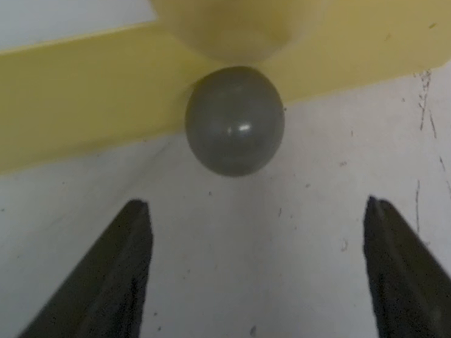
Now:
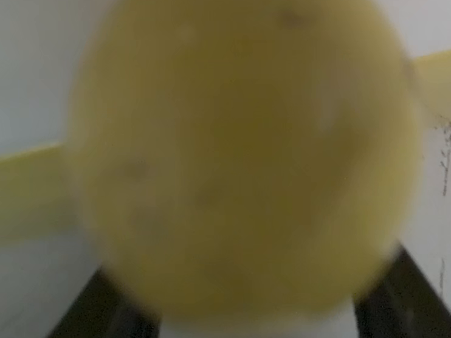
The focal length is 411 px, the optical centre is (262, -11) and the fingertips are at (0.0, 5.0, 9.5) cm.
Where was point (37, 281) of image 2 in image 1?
[76, 193]
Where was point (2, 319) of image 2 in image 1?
[48, 221]
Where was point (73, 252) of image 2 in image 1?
[105, 171]
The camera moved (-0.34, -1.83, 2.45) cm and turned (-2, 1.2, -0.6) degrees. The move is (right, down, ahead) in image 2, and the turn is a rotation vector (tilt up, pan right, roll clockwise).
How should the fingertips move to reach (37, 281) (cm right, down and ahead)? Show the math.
In image 1: (76, 193)
Lens distortion: small
Without the rotation = (76, 193) rotated by (2, -1.2, 0.6) degrees = (67, 175)
Shift in y = 175 - 281 = -106 px
Pixels from centre = 175 - (-11) = 186 px
Depth = (focal length * move down - pixels from centre * move ahead) / shift = (411 * (-1.83) - 186 * 2.45) / (-106) = (-752.13 - 455.7) / (-106) = -1207.83 / (-106) = 11.4 cm
Right of the camera: about -6.2 cm
Down from the camera: about 7.6 cm
From the fingertips = (right, down, depth) - fingertips = (-6.2, 7.6, 11.4) - (0.0, 5.0, 9.5) = (-6.2, 2.6, 1.9) cm
Would closing now pinch that exact spot? no
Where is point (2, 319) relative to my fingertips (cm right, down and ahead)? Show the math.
In image 1: (48, 221)
Lens distortion: small
Without the rotation = (48, 221) rotated by (2, -1.2, 0.6) degrees = (39, 203)
Shift in y = 203 - 319 = -116 px
Pixels from centre = 203 - (-11) = 214 px
Depth = (focal length * move down - pixels from centre * move ahead) / shift = (411 * (-1.83) - 214 * 2.45) / (-116) = (-752.13 - 524.3) / (-116) = -1276.43 / (-116) = 11.0 cm
Right of the camera: about -7.0 cm
Down from the camera: about 8.3 cm
From the fingertips = (right, down, depth) - fingertips = (-7.0, 8.3, 11.0) - (0.0, 5.0, 9.5) = (-7.0, 3.3, 1.5) cm
Would closing now pinch that exact spot? no
